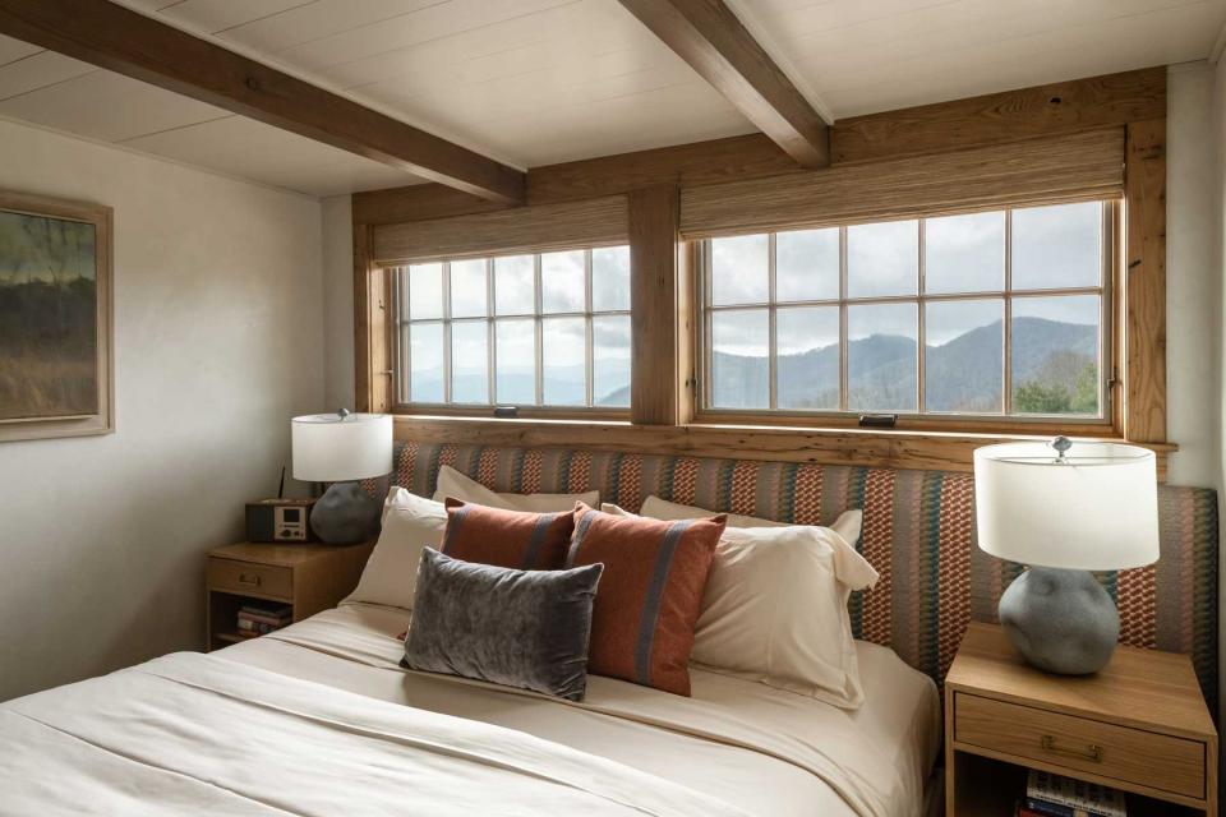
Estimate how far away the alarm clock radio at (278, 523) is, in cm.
330.9
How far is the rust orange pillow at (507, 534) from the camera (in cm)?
232.4
